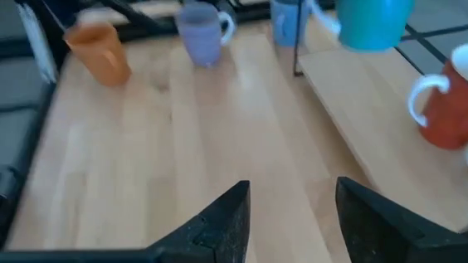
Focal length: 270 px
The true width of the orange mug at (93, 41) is 77 millimeters.
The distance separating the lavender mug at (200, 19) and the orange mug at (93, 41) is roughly 213 millimeters.
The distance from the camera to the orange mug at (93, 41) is 525 millimeters.
